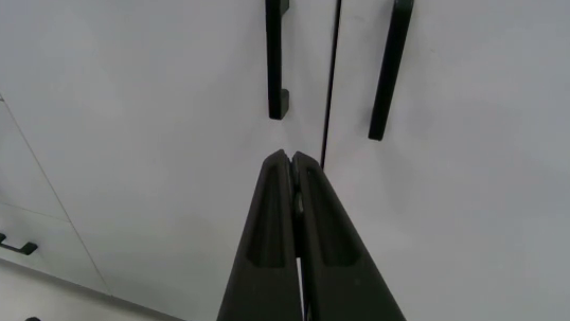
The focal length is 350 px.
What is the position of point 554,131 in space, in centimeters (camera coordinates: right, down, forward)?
(18.5, -1.9, 24.7)

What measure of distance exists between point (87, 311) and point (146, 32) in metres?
0.697

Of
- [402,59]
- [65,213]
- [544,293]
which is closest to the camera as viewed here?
[402,59]

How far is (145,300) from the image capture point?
0.628 m

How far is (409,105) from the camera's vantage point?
26.3cm

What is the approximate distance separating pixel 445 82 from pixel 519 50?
1.72 inches

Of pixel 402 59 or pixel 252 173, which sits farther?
pixel 252 173

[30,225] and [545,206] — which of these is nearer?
[545,206]

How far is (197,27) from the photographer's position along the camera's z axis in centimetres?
27.4

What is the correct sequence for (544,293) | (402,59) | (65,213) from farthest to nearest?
(65,213) → (544,293) → (402,59)

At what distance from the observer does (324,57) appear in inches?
10.19

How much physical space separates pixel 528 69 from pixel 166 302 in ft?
1.995

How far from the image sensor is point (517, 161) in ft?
0.873

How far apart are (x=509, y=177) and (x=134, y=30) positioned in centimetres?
32.5

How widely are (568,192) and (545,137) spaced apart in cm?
5.5

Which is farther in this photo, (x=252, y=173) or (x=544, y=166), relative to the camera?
(x=252, y=173)

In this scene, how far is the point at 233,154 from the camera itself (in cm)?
34.3

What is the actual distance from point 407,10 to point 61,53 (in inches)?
12.36

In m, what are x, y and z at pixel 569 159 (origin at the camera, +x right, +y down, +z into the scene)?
(0.202, -0.001, 0.256)

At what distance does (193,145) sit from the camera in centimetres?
35.2

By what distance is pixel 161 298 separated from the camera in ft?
1.965

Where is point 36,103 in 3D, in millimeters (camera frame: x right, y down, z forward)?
(-284, -66, 387)

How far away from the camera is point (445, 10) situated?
22.1 cm
